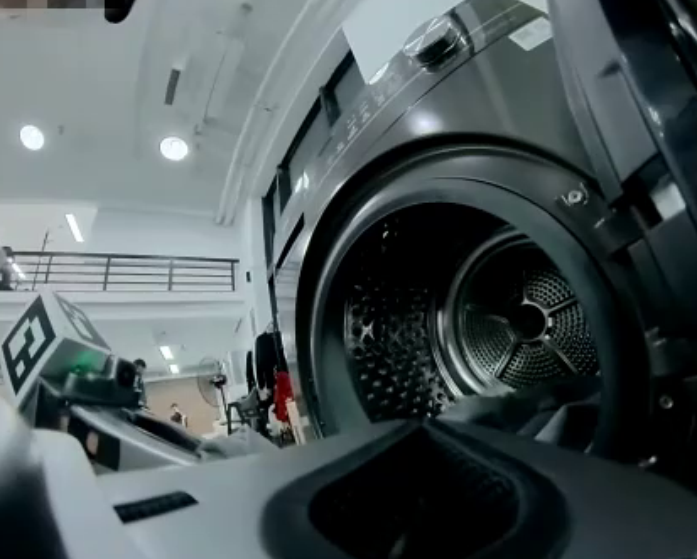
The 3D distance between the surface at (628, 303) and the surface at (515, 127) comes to 145 millimetres.
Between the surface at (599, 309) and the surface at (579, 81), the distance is 130 millimetres.
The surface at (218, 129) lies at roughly 4375 millimetres from the camera.
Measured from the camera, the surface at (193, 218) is 5853 millimetres away.
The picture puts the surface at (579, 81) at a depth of 69 millimetres.
